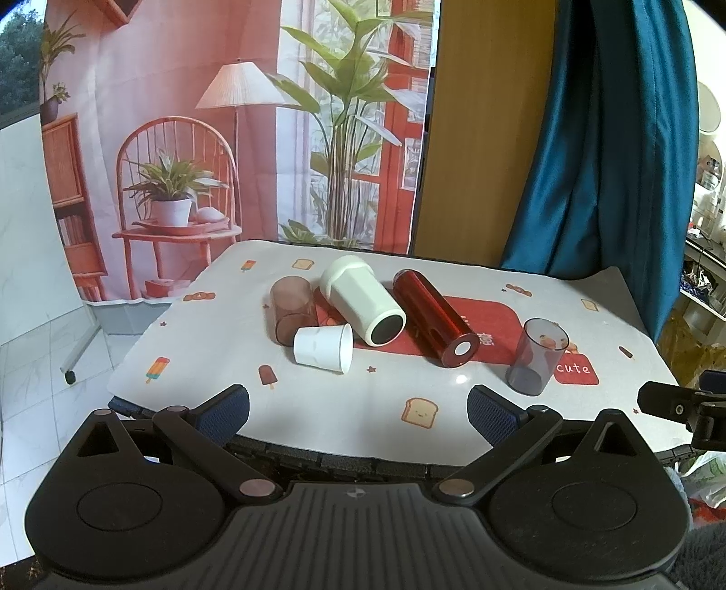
The real width of the small white cup seen at (326, 347) is roughly 2.1 in.
Seen from the camera, the red tumbler seen at (439, 324) lies at a depth of 18.8 in.
The overall length of the small white cup seen at (326, 347) works out to 3.1 in.
The estimated width of the red tumbler seen at (439, 324) is 2.4 in.
